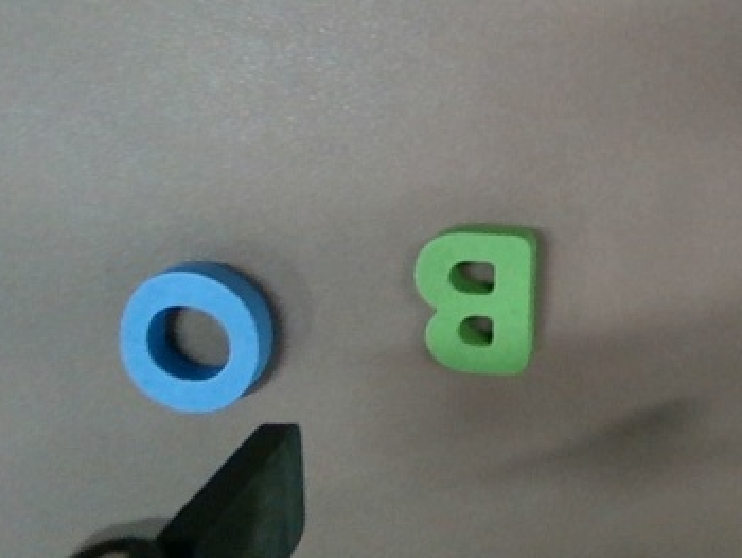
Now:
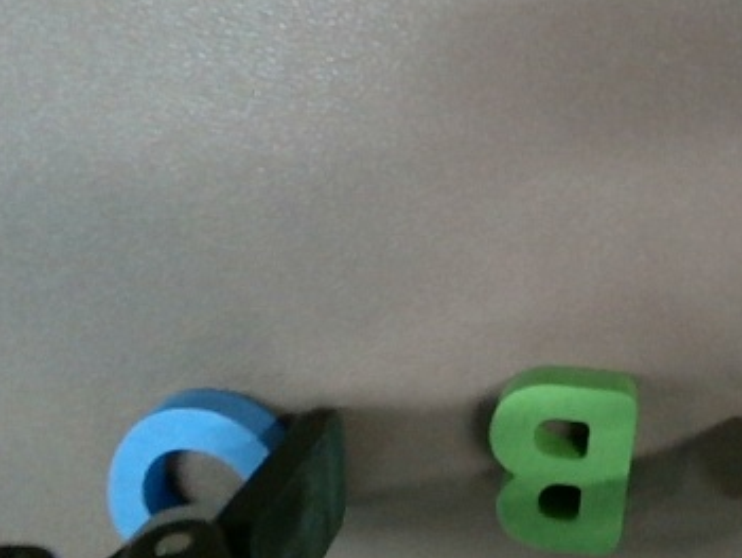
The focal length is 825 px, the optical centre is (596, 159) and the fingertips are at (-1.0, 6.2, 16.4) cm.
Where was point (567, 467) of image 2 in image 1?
[479, 300]
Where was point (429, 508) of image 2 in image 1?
[374, 346]
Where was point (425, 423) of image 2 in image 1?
[364, 272]
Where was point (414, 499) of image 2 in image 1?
[356, 334]
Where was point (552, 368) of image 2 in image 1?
[466, 224]
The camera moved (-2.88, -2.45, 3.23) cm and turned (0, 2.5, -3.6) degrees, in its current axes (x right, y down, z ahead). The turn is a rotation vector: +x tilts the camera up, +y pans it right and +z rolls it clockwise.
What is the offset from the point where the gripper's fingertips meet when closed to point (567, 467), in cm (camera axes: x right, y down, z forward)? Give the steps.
Match in image 1: (479, 300)
Lens distortion: small
Without the rotation = (479, 300) rotated by (0, -2.5, 3.6) degrees = (433, 292)
Disparity in y = 292 - 467 = -175 px
Pixels from centre = 292 - 159 = 133 px
Depth = (focal length × move down - pixels from centre × move ahead) / disparity = (825 × (-2.45) - 133 × 3.23) / (-175) = (-2021.25 - 429.59) / (-175) = -2450.84 / (-175) = 14.0 cm
Right of the camera = (x - centre x) × depth / focal length = (567 - 596) × 14.0 / 825 = -0.5 cm
Down from the camera = (y - centre y) × depth / focal length = (467 - 159) × 14.0 / 825 = 5.2 cm
From the fingertips = (right, down, depth) - fingertips = (-0.5, 5.2, 14.0) - (-1.0, 6.2, 16.4) = (0.5, -1.0, -2.4) cm
Between the fingers? maybe
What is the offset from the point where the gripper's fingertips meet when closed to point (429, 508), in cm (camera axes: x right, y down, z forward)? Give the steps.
Match in image 1: (374, 346)
Lens distortion: small
Without the rotation = (374, 346) rotated by (0, -2.5, 3.6) degrees = (323, 333)
Disparity in y = 333 - 508 = -175 px
Pixels from centre = 333 - 159 = 174 px
Depth = (focal length × move down - pixels from centre × move ahead) / disparity = (825 × (-2.45) - 174 × 3.23) / (-175) = (-2021.25 - 562.02) / (-175) = -2583.27 / (-175) = 14.8 cm
Right of the camera = (x - centre x) × depth / focal length = (429 - 596) × 14.8 / 825 = -3.0 cm
Down from the camera = (y - centre y) × depth / focal length = (508 - 159) × 14.8 / 825 = 6.3 cm
From the fingertips = (right, down, depth) - fingertips = (-3.0, 6.3, 14.8) - (-1.0, 6.2, 16.4) = (-2.0, 0.1, -1.6) cm
Between the fingers? yes
